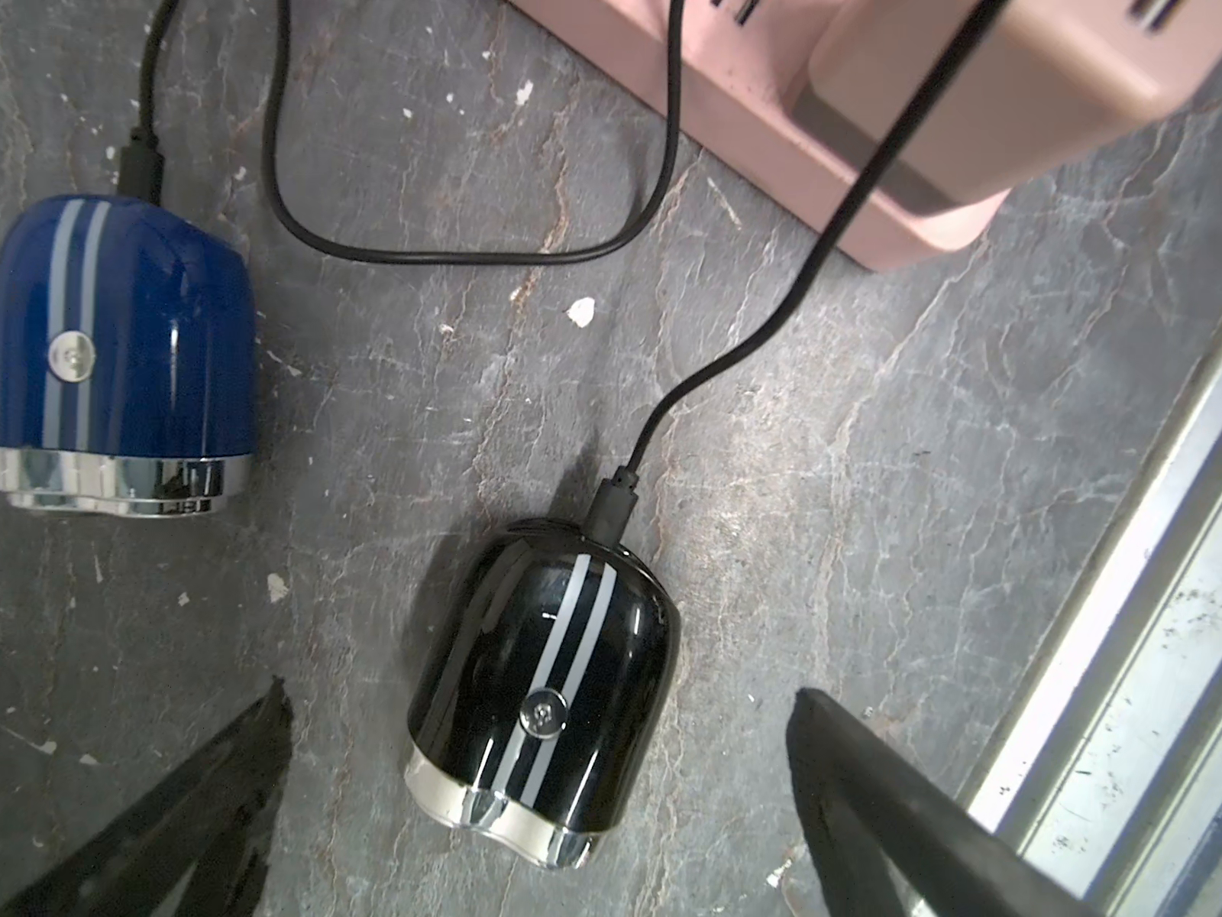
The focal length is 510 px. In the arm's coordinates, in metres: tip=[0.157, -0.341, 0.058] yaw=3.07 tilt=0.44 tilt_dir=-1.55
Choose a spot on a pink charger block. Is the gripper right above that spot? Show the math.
Pink charger block: at (997, 71)
Where the gripper would land: (541, 686)
Offset right in the picture ≈ 0.065 m
Offset up in the picture ≈ 0.098 m
Picture right, in the arm's axes = (cos(yaw), sin(yaw)) = (cos(3.07), sin(3.07)) = (-0.997, 0.072)
Picture up, in the arm's axes = (-sin(yaw), cos(yaw)) = (-0.072, -0.997)
Move = offset right × picture right + offset up × picture up = 0.065 × (-0.997, 0.072) + 0.098 × (-0.072, -0.997) = (-0.072, -0.093) m
New position = tip + move = (0.157, -0.341) + (-0.072, -0.093) = (0.085, -0.434) m
Distance to move = √((-0.072)² + (-0.093)²) = 0.118 m
Lined up (within 0.02 m)? 0.118 ≥ 0.02, so no
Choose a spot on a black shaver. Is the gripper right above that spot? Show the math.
Black shaver: at (541, 704)
Where the gripper would land: (541, 686)
Offset right in the picture ≈ 0.000 m
Offset up in the picture ≈ -0.004 m
Picture right, in the arm's axes = (cos(yaw), sin(yaw)) = (cos(3.07), sin(3.07)) = (-0.997, 0.072)
Picture up, in the arm's axes = (-sin(yaw), cos(yaw)) = (-0.072, -0.997)
Move = offset right × picture right + offset up × picture up = 0.000 × (-0.997, 0.072) + (-0.004) × (-0.072, -0.997) = (0.000, 0.004) m
New position = tip + move = (0.157, -0.341) + (0.000, 0.004) = (0.157, -0.337) m
Distance to move = √(0.000² + 0.004²) = 0.004 m
Lined up (within 0.02 m)? 0.004 < 0.02, so yes
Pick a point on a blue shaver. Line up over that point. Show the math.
Blue shaver: at (117, 350)
Where the gripper would land: (541, 686)
Offset right in the picture ≈ -0.090 m
Offset up in the picture ≈ 0.068 m
Picture right, in the arm's axes = (cos(yaw), sin(yaw)) = (cos(3.07), sin(3.07)) = (-0.997, 0.072)
Picture up, in the arm's axes = (-sin(yaw), cos(yaw)) = (-0.072, -0.997)
Move = offset right × picture right + offset up × picture up = -0.090 × (-0.997, 0.072) + 0.068 × (-0.072, -0.997) = (0.085, -0.074) m
New position = tip + move = (0.157, -0.341) + (0.085, -0.074) = (0.242, -0.415) m
Distance to move = √(0.085² + (-0.074)²) = 0.113 m
Already lined up (within 0.02 m)? 0.113 ≥ 0.02, so no
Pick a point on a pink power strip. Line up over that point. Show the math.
Pink power strip: at (799, 151)
Where the gripper would land: (541, 686)
Offset right in the picture ≈ 0.055 m
Offset up in the picture ≈ 0.107 m
Picture right, in the arm's axes = (cos(yaw), sin(yaw)) = (cos(3.07), sin(3.07)) = (-0.997, 0.072)
Picture up, in the arm's axes = (-sin(yaw), cos(yaw)) = (-0.072, -0.997)
Move = offset right × picture right + offset up × picture up = 0.055 × (-0.997, 0.072) + 0.107 × (-0.072, -0.997) = (-0.063, -0.103) m
New position = tip + move = (0.157, -0.341) + (-0.063, -0.103) = (0.094, -0.444) m
Distance to move = √((-0.063)² + (-0.103)²) = 0.121 m
Already lined up (within 0.02 m)? 0.121 ≥ 0.02, so no
